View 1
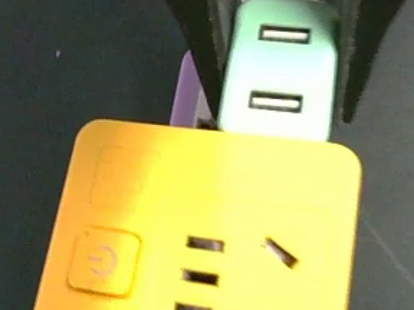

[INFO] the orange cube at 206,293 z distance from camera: 10.3 centimetres
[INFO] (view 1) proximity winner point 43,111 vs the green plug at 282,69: The green plug at 282,69
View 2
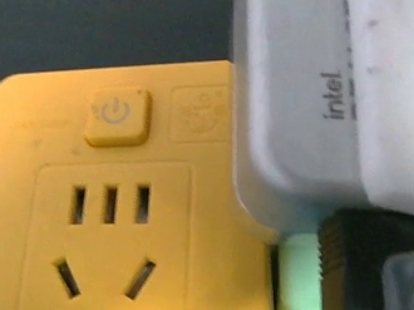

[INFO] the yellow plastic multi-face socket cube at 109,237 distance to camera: 8.4 centimetres
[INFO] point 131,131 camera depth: 8.9 centimetres
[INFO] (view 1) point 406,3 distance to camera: 21.6 centimetres
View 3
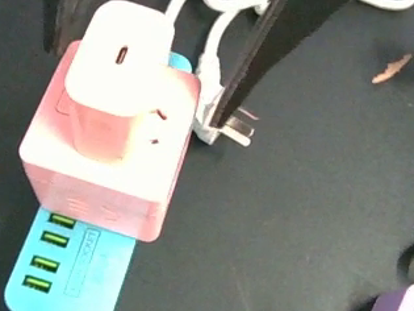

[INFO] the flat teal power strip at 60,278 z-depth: 21.6 centimetres
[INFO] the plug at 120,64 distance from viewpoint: 16.5 centimetres
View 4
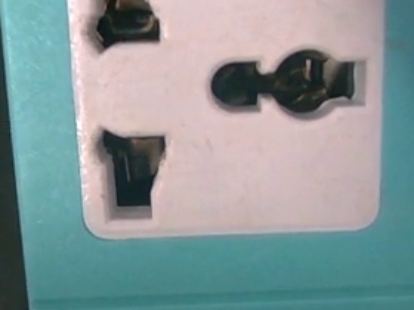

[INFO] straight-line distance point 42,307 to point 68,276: 0.6 centimetres
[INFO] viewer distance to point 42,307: 7.3 centimetres
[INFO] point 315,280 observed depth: 7.1 centimetres
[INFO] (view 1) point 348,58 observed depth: 13.3 centimetres
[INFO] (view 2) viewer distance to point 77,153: 9.1 centimetres
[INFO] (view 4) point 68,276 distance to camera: 7.1 centimetres
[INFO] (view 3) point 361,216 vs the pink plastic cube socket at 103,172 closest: The pink plastic cube socket at 103,172
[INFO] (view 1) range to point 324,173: 10.8 centimetres
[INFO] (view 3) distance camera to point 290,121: 32.4 centimetres
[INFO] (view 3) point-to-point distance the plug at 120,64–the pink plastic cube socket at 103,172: 4.3 centimetres
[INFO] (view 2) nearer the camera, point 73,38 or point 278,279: Point 278,279
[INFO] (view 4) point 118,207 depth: 7.1 centimetres
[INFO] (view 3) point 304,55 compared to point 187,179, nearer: Point 187,179
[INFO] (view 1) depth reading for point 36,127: 22.1 centimetres
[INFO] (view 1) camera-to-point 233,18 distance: 14.2 centimetres
